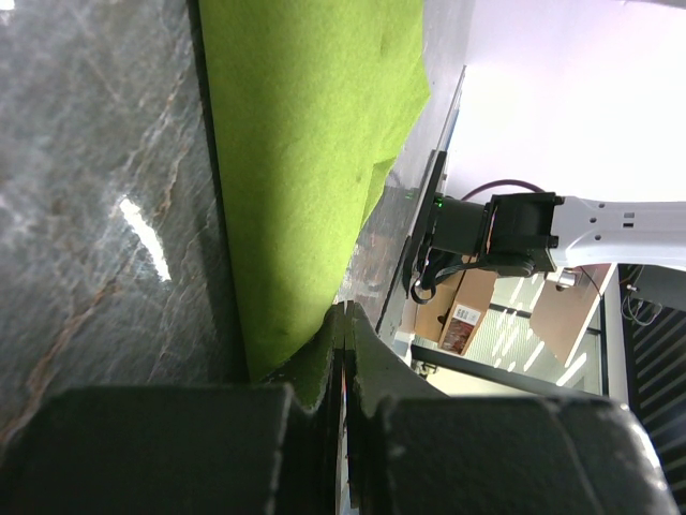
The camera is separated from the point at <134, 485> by 3.1 cm.
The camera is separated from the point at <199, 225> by 7.3 cm.
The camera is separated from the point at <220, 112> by 6.6 cm.
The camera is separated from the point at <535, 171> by 75.1 cm.
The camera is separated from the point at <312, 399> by 6.9 cm.
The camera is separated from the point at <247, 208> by 7.6 cm.
